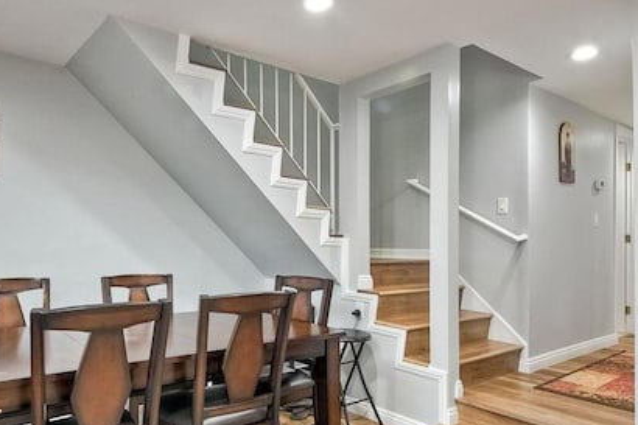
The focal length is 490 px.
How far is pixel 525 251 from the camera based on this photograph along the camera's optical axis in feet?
13.0

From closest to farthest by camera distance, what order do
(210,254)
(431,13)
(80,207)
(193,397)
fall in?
(193,397)
(431,13)
(80,207)
(210,254)

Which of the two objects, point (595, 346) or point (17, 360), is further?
point (595, 346)

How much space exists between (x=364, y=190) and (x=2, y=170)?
246cm

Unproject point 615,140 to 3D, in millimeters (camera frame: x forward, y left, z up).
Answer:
(4995, -2855, 678)

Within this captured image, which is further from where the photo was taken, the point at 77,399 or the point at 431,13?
the point at 431,13

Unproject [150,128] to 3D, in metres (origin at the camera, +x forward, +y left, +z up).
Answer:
(3.40, 1.18, 0.58)

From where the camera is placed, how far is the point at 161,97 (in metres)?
3.01

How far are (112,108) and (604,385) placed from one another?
3.99 m

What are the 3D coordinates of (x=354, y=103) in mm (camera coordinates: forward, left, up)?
(3741, -252, 802)

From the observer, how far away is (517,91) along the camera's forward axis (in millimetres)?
4040

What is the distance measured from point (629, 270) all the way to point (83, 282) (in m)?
5.13

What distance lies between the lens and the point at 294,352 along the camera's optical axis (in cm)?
242

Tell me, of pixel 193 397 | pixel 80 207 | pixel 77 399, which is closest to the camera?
pixel 77 399

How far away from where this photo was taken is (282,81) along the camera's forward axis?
14.3 ft

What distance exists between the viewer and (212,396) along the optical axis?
2.25m

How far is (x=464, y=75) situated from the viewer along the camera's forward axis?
160 inches

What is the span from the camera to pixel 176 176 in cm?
377

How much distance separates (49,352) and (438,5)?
2.48 meters

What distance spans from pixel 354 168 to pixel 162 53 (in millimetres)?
1559

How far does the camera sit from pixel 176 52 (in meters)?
2.88

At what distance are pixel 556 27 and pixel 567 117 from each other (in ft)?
5.51

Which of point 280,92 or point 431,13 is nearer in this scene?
point 431,13
